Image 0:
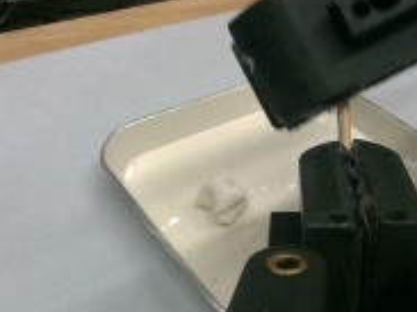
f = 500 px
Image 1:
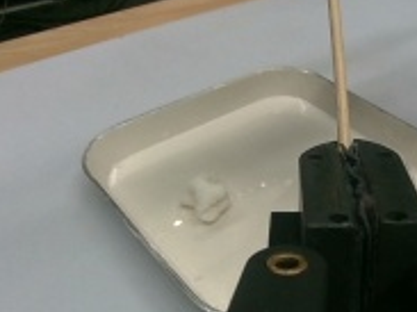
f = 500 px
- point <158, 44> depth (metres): 0.400
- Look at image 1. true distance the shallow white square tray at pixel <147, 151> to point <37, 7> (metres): 1.888
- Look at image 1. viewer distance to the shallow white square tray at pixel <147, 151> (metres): 0.288
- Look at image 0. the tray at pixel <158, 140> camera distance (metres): 0.283
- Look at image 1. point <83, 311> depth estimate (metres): 0.211
